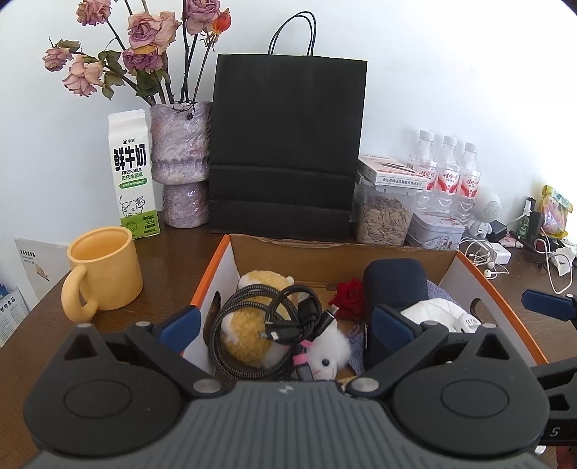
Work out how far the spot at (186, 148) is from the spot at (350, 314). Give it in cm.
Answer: 37
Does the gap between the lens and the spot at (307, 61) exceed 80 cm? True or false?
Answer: False
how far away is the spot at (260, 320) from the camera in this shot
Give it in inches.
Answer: 9
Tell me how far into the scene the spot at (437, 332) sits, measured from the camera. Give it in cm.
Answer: 8
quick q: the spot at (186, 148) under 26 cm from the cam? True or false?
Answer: False
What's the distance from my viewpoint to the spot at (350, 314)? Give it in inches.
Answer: 12
